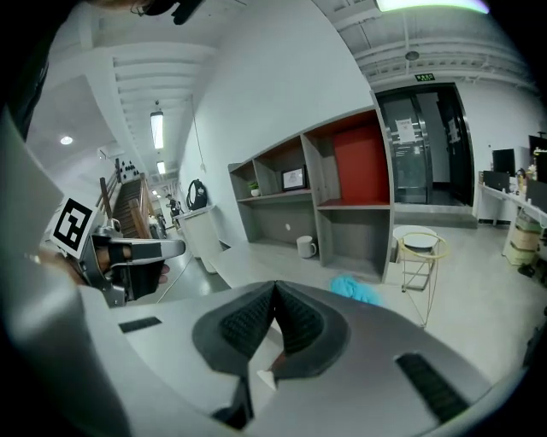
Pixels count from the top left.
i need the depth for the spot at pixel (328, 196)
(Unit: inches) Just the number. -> 21.1
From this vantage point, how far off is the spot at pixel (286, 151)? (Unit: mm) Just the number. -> 611
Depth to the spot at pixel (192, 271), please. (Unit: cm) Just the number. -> 149.4
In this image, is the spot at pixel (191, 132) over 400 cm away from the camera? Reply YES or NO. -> NO
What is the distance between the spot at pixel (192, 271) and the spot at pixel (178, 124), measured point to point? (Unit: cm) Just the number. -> 287.5
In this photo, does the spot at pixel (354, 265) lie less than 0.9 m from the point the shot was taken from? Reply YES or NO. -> YES
